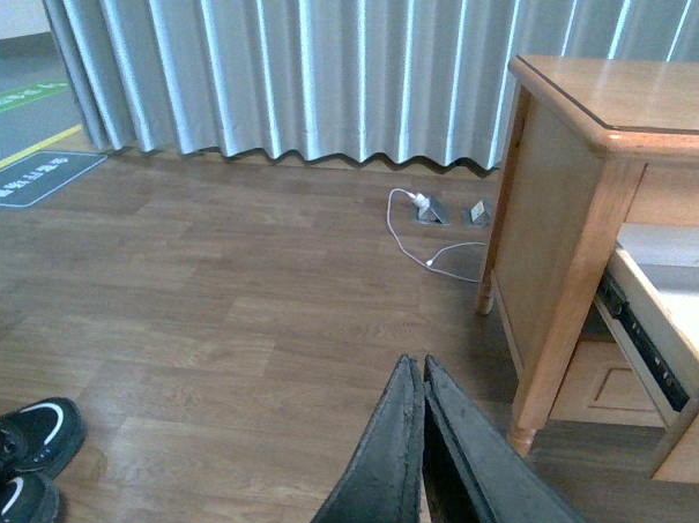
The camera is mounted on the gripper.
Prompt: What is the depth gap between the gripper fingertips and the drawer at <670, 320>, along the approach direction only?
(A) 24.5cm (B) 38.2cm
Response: (A) 24.5cm

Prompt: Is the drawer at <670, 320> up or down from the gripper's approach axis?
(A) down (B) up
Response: (A) down

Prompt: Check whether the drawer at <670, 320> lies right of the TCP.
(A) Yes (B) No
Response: (A) Yes

